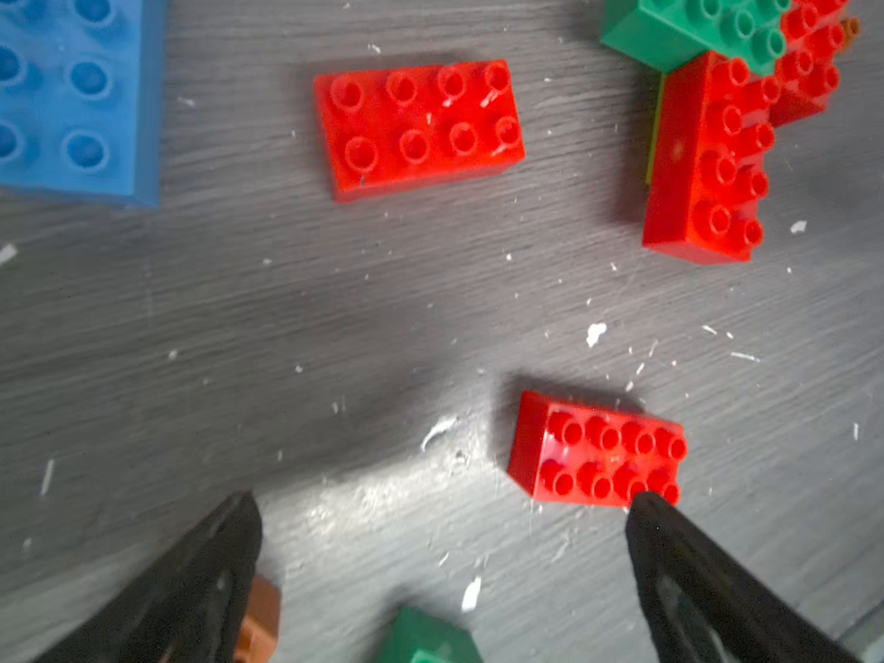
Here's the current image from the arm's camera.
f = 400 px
- the loose red brick left-right relation to gripper: right
